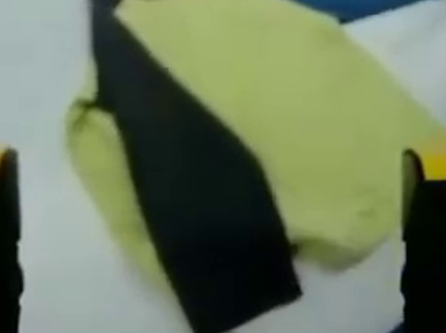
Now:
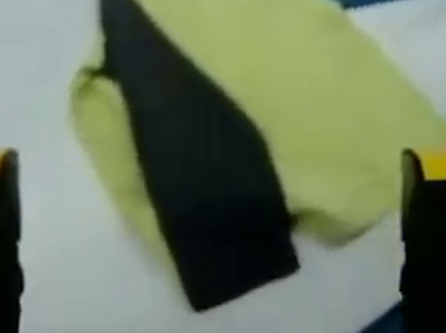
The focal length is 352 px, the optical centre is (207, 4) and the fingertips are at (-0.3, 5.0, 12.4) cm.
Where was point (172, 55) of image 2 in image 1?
[164, 81]
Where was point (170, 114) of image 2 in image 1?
[165, 144]
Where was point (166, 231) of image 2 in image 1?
[165, 263]
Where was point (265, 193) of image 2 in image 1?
[264, 223]
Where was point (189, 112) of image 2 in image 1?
[183, 142]
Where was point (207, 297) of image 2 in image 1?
[210, 326]
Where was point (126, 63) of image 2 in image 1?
[119, 93]
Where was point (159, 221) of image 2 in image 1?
[158, 254]
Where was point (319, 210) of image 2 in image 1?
[320, 237]
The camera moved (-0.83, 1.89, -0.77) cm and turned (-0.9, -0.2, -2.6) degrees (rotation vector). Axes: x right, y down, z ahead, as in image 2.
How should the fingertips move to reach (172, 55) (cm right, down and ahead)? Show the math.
Match in image 1: (164, 81)
Lens distortion: too large to triangulate
Depth by eye ~ 34.9 cm
Right of the camera = (x - centre x) * depth / focal length = (172 - 207) * 34.9 / 352 = -3.5 cm
Down from the camera = (y - centre y) * depth / focal length = (55 - 4) * 34.9 / 352 = 5.1 cm
From the fingertips = (right, down, depth) - fingertips = (-3.5, 5.1, 34.9) - (-0.3, 5.0, 12.4) = (-3.2, 0.1, 22.5) cm
Between the fingers? no
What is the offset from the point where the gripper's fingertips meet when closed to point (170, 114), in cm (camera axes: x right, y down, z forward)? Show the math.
Match in image 1: (165, 144)
Lens distortion: too large to triangulate
Depth by eye ~ 29.0 cm
Right of the camera ~ -3.1 cm
Down from the camera ~ 9.4 cm
From the fingertips = (right, down, depth) - fingertips = (-3.1, 9.4, 29.0) - (-0.3, 5.0, 12.4) = (-2.8, 4.4, 16.6) cm
Between the fingers? no
